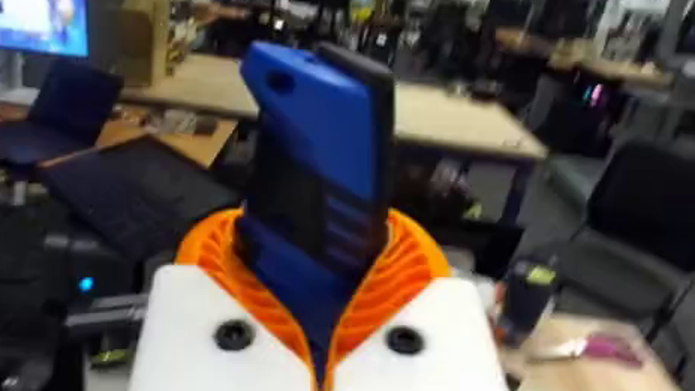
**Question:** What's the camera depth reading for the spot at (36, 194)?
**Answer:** 2.81 meters.

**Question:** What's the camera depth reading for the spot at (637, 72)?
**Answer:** 4.16 meters.

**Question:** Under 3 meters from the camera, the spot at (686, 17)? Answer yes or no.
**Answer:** No.

